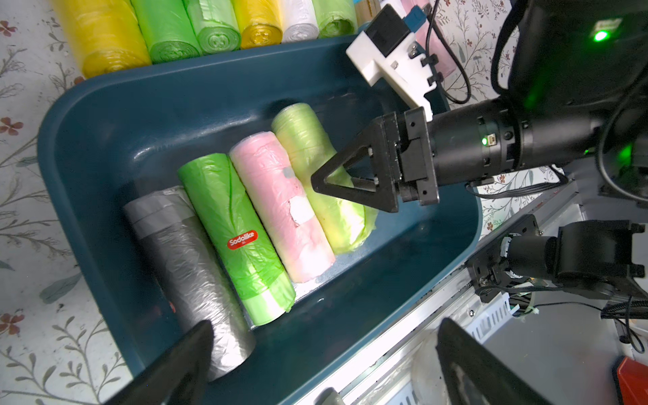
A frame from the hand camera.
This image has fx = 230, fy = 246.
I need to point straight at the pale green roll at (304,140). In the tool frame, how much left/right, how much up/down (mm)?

You'd move 18mm left and 39mm up.

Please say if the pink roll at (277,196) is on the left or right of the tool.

I'd say left.

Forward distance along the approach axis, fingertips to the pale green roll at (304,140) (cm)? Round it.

Approximately 15cm.

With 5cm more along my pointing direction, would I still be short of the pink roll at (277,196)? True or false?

True

